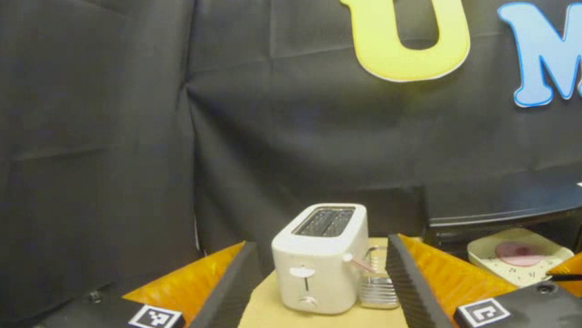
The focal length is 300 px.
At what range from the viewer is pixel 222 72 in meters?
0.815

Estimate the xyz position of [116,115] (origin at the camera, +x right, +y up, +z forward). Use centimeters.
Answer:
(-44.1, 11.5, 62.4)

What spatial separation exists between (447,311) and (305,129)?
718mm

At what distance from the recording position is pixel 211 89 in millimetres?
832

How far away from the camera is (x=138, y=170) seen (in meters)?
0.684

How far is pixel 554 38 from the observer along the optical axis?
1.470 ft

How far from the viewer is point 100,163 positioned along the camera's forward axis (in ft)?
1.935

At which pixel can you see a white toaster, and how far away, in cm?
[319,257], 42.1 cm

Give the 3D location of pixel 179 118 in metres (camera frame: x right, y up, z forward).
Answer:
(-0.337, 0.144, 0.818)

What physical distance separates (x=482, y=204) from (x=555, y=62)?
51.5 centimetres

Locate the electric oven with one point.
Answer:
(521, 203)

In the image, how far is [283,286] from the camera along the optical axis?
1.539 ft

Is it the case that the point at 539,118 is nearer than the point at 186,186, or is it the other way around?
the point at 539,118

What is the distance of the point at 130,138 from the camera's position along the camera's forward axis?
2.182 feet

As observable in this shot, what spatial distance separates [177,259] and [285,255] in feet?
1.607

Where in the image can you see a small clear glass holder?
(378, 289)

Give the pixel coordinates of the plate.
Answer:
[517,254]

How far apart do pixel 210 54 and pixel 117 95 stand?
1.121 ft

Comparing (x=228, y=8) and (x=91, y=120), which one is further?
(x=228, y=8)

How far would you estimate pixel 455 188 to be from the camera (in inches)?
19.27

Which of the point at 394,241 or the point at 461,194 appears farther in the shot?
the point at 461,194
